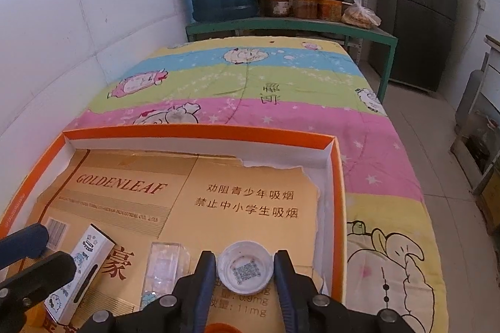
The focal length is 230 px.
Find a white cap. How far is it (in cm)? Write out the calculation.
Pixel: (245, 264)
Opposite edges: (226, 248), (265, 287)
Size in pixels = √((265 - 226)² + (287 - 248)²) = 55 px
Real size ≈ 3.0 cm
Depth = focal length · real size / size in pixels = 230 · 3.0 / 55 = 12.5 cm
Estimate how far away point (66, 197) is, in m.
0.178
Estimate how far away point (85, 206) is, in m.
0.169
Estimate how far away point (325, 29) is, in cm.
62.0
